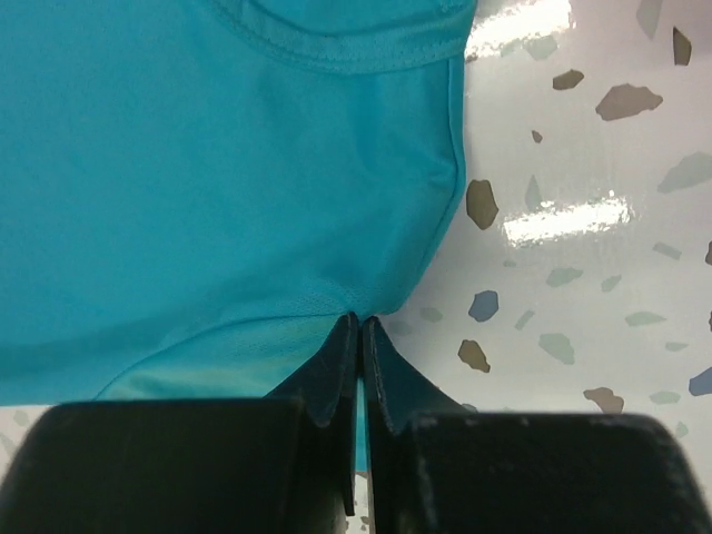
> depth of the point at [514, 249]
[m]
0.182 metres.
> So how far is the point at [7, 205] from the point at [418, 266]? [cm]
20.8 centimetres.
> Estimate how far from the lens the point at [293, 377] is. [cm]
9.1 centimetres.
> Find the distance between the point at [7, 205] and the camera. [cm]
21.8 centimetres.
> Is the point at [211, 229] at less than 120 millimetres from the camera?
No.
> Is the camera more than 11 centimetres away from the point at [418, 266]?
Yes.
